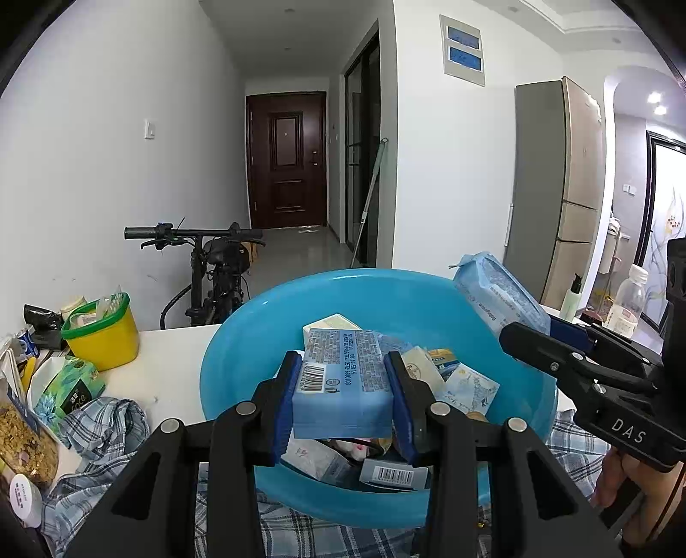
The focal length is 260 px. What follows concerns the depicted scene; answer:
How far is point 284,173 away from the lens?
11.842 ft

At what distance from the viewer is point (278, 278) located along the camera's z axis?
8.293 feet

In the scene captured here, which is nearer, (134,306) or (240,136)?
(134,306)

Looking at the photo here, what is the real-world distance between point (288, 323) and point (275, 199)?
3834 millimetres

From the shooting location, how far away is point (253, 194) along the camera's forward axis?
12.002 ft

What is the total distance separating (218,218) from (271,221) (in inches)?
71.26

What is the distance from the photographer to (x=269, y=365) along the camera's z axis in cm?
28.8

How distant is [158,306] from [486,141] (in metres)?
2.07

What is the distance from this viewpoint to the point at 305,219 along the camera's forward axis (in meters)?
3.98

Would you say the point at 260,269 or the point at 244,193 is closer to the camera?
the point at 260,269

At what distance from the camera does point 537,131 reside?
1106mm

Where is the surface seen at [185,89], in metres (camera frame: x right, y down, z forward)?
(-0.969, -1.231, 1.039)

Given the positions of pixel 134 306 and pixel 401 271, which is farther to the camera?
pixel 134 306

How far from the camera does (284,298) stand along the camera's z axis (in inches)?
13.09

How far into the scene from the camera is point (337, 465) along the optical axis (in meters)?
0.15

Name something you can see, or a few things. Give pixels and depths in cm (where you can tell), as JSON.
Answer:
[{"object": "plaid shirt", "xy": [102, 430]}, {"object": "light blue tissue pack", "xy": [343, 377], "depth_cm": 10.8}, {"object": "blue basin", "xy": [257, 343], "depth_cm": 28.4}, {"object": "yellow tub", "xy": [100, 335]}, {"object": "green packet", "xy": [69, 395]}, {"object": "cereal jar", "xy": [20, 437]}]

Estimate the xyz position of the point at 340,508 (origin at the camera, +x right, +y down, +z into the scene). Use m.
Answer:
(-0.001, 0.112, 0.101)

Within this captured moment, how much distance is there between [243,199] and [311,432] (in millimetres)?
3718
